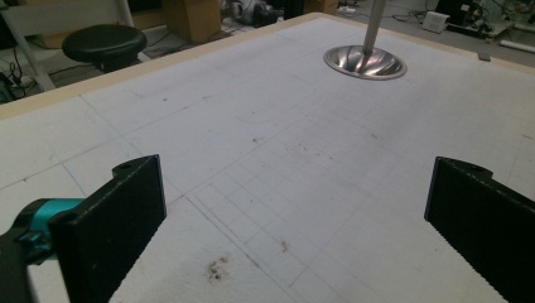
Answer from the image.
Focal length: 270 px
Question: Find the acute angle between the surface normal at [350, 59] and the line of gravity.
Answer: ~9 degrees

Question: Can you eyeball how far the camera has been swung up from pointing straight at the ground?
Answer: ~50 degrees

